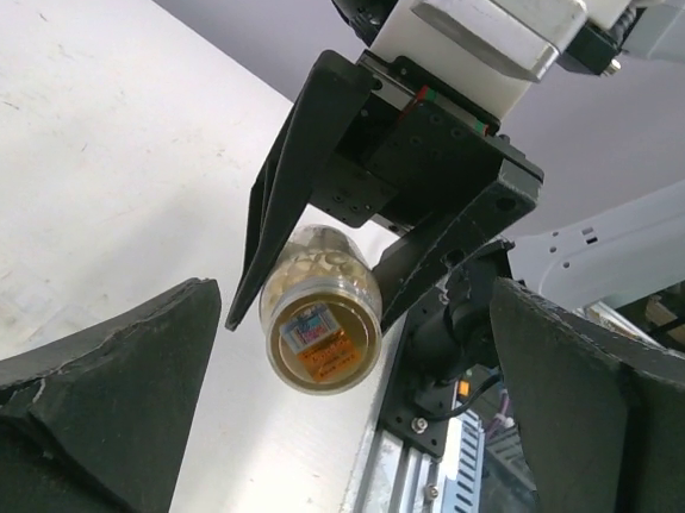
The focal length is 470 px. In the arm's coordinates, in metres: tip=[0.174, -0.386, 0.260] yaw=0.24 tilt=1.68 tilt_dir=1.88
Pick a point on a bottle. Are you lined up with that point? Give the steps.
Bottle: pixel (321, 307)
Where the gripper would land if it went straight down: (330, 312)
Offset right in the image ≈ -0.004 m
Offset up in the image ≈ 0.001 m
Image right, in the arm's axes = (cos(yaw), sin(yaw)) = (cos(0.24), sin(0.24)) = (0.971, 0.238)
Image up, in the arm's axes = (-sin(yaw), cos(yaw)) = (-0.238, 0.971)
Move = offset right × image right + offset up × image up = -0.004 × (0.971, 0.238) + 0.001 × (-0.238, 0.971) = (-0.004, 0.000) m
New position = tip + move = (0.174, -0.386) + (-0.004, 0.000) = (0.170, -0.386) m
Length of the move = √((-0.004)² + 0.000²) = 0.004 m
Lined up (within 0.02 m)? 0.004 < 0.02, so yes
